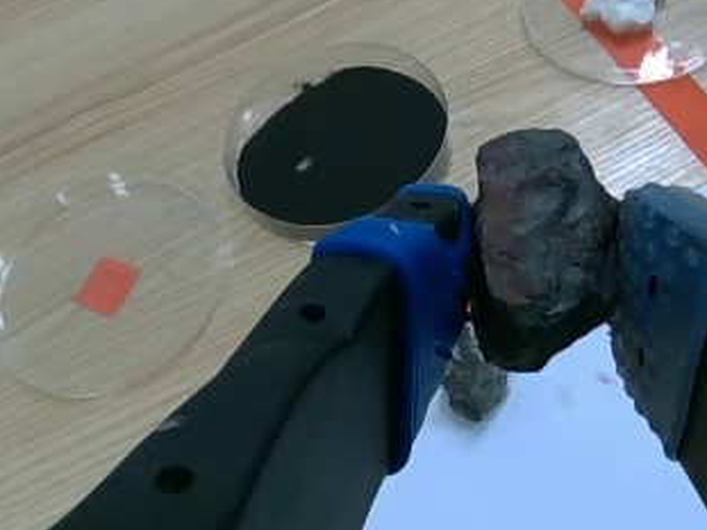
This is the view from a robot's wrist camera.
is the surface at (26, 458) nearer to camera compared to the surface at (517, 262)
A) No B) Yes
A)
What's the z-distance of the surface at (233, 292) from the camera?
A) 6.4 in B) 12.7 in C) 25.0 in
B)
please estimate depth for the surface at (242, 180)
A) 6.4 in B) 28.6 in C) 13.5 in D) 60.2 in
C)
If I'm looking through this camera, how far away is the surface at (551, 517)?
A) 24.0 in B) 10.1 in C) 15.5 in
B)
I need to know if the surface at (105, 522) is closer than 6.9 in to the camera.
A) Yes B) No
A)
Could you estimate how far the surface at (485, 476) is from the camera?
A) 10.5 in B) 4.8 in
A)
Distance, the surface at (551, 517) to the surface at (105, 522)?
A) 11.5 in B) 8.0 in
B)
